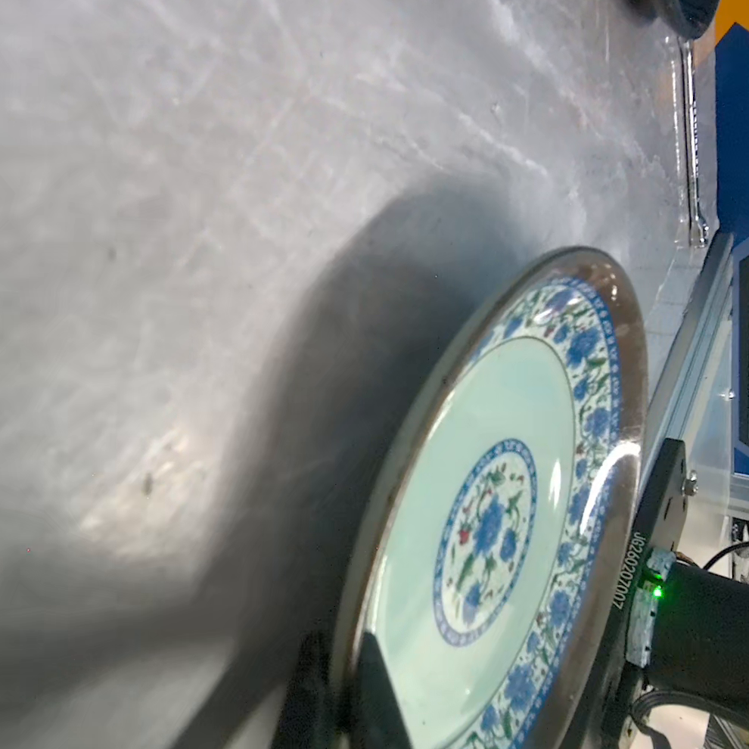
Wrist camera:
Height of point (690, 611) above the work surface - 32 mm
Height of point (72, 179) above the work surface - 0 mm
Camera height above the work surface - 71 mm
